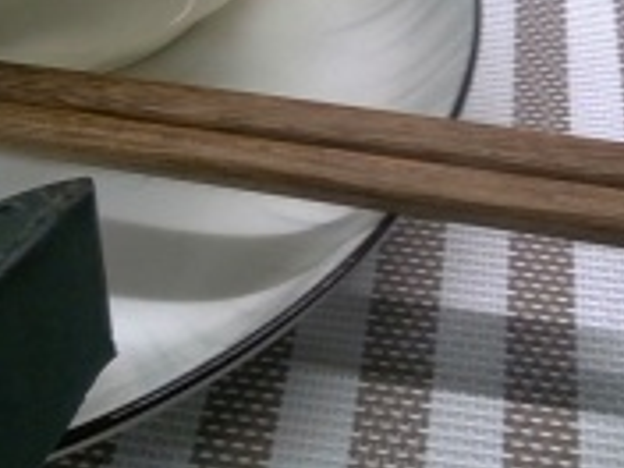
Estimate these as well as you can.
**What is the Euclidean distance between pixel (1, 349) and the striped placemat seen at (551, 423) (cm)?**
approx. 8.0 cm

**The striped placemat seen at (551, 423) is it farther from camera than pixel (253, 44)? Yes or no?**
no

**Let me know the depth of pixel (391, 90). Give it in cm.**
approx. 13.6 cm

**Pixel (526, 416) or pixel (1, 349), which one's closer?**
pixel (1, 349)

